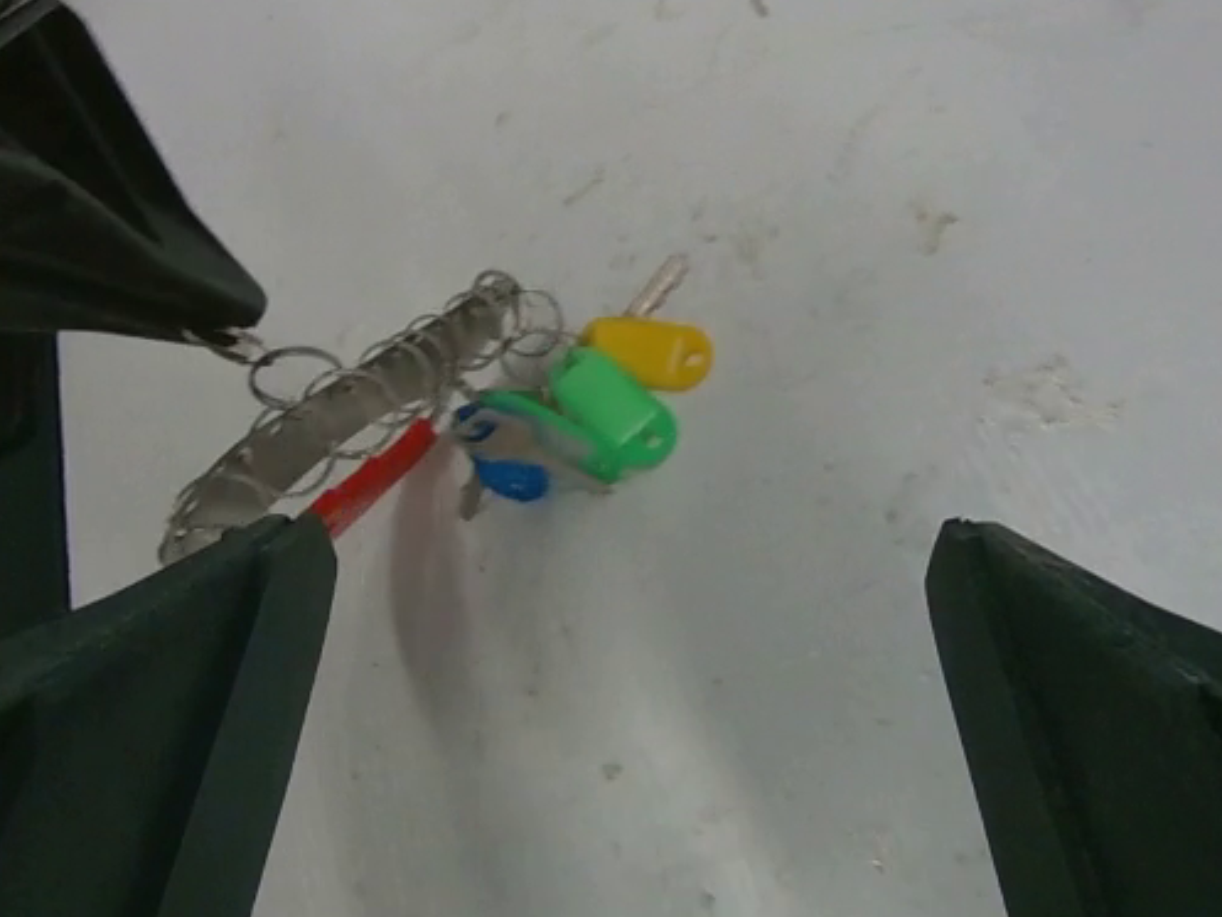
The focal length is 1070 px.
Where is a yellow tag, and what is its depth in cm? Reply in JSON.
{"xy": [660, 352], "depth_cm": 34.4}
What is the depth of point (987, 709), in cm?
12.8
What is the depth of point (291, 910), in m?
0.321
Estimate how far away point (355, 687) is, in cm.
34.5
